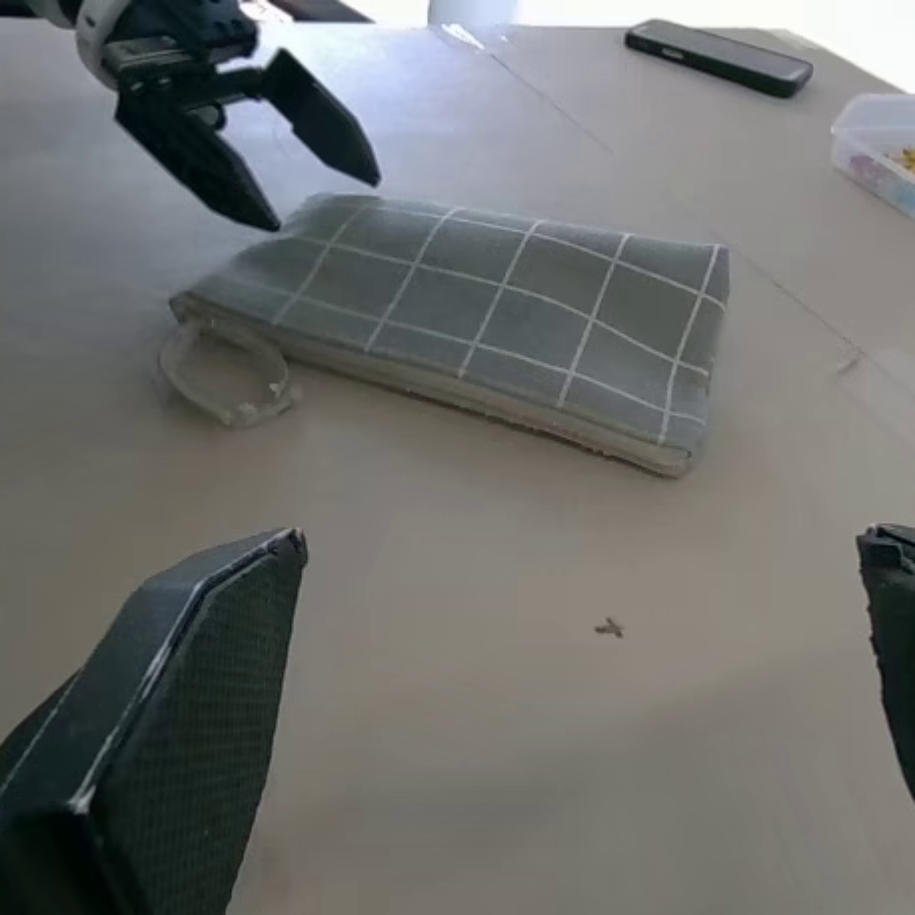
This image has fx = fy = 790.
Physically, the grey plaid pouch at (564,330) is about 22 cm in length.
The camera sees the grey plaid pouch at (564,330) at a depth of 33 cm.
